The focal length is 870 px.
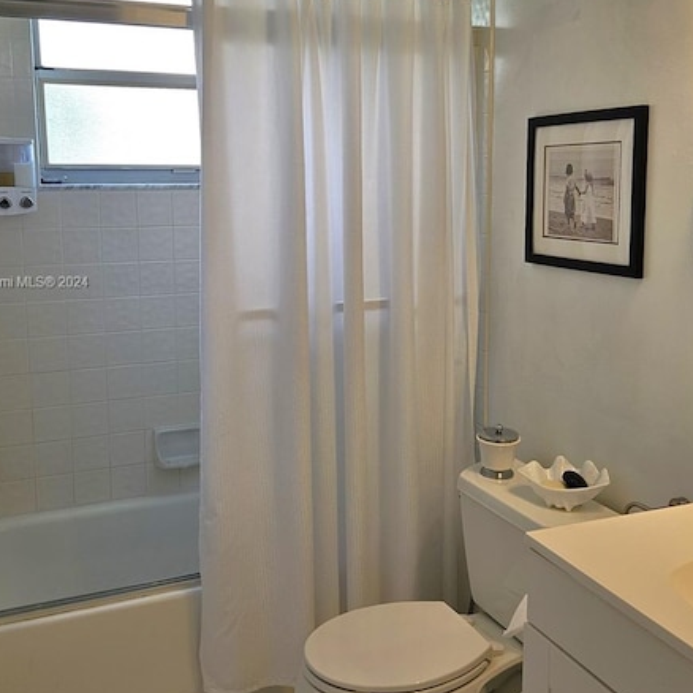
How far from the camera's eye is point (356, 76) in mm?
2352

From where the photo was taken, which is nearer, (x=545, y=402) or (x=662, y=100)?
(x=662, y=100)

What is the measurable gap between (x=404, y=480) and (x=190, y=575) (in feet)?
2.28

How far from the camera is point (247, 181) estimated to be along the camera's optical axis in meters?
2.35

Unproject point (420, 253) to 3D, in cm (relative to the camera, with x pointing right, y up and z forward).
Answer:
(22, 27, 255)

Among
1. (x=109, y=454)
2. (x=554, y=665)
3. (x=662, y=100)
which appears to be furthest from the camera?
(x=109, y=454)

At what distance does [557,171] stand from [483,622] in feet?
4.01

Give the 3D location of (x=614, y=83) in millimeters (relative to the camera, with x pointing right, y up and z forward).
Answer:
(655, 643, 2047)

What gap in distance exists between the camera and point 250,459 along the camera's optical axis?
2470mm

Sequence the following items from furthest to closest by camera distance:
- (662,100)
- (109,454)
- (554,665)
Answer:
(109,454) → (662,100) → (554,665)

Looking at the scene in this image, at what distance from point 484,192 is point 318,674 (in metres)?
1.46

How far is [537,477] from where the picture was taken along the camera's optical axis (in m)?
2.20

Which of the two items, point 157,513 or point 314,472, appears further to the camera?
point 157,513

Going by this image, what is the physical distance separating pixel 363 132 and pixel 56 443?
1.73 metres

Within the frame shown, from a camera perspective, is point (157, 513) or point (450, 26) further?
point (157, 513)

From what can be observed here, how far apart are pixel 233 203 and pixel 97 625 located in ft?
4.03

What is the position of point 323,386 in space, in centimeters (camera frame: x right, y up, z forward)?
(-6, -11, 248)

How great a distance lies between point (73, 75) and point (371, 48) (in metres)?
1.32

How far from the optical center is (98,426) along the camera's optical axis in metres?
3.37

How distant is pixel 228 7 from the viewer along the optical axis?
225 cm

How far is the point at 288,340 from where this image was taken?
2.42 metres

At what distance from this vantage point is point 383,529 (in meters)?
2.68

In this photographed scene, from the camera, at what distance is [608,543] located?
1590 mm
